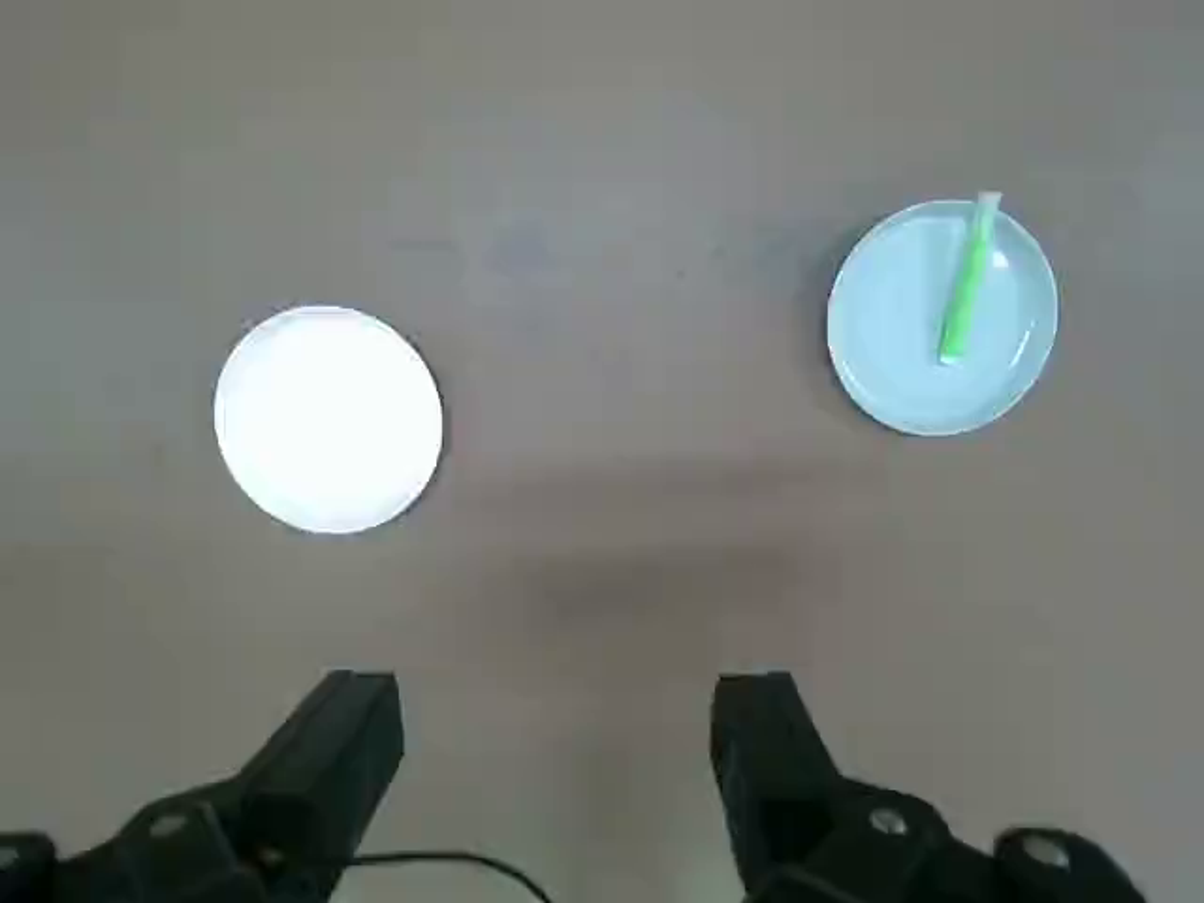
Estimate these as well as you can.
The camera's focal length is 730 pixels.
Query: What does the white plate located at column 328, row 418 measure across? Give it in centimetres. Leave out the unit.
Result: 18.6
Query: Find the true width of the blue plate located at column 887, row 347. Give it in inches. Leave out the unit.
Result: 7.3
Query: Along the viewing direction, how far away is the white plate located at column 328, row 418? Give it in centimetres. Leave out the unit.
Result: 59.3
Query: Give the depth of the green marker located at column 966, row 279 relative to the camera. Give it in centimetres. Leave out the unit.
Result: 57.2
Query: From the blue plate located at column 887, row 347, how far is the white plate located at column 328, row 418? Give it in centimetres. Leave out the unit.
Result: 45.8
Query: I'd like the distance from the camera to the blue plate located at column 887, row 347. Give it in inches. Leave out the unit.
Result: 23.2
